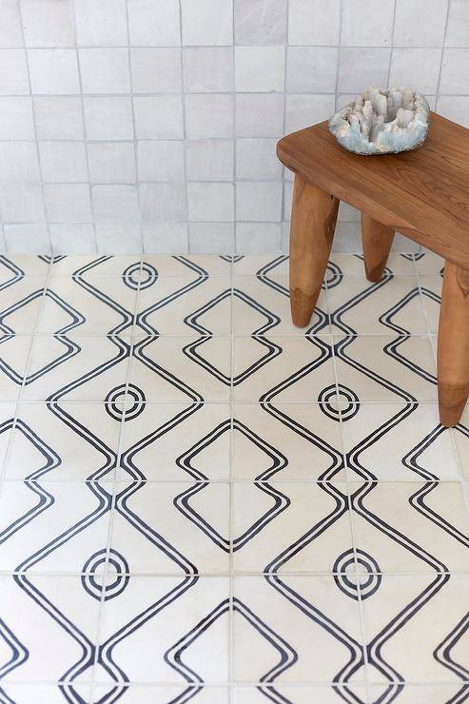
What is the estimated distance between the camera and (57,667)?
134 centimetres

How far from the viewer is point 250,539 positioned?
1.50 meters

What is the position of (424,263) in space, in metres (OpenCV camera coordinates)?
(0.46, -0.22, 2.10)

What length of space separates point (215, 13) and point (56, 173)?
519 millimetres

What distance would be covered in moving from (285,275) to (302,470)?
2.01ft

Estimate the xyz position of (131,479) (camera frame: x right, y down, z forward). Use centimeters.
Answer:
(-19, 24, 159)

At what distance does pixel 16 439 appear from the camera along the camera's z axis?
1.67m

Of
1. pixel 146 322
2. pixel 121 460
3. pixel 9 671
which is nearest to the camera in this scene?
pixel 9 671

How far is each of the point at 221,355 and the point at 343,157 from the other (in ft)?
1.62

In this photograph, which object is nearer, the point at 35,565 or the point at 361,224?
the point at 35,565

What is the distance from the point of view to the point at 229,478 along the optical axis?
5.25 feet

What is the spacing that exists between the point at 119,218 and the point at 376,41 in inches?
28.0

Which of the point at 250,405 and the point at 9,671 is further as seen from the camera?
the point at 250,405

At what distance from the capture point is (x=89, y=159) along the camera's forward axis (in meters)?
1.98

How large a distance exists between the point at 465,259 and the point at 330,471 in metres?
0.46

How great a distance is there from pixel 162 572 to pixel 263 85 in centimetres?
104

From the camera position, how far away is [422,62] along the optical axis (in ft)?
6.00

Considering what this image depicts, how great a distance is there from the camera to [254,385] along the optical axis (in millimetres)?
1781

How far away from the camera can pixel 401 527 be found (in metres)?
1.52

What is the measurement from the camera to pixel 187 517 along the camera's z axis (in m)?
1.54

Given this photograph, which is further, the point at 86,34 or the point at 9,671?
the point at 86,34

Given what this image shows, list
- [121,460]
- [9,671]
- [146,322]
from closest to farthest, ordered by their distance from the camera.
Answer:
[9,671] < [121,460] < [146,322]

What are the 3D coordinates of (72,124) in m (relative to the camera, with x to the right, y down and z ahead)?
(-0.36, -0.51, 1.92)
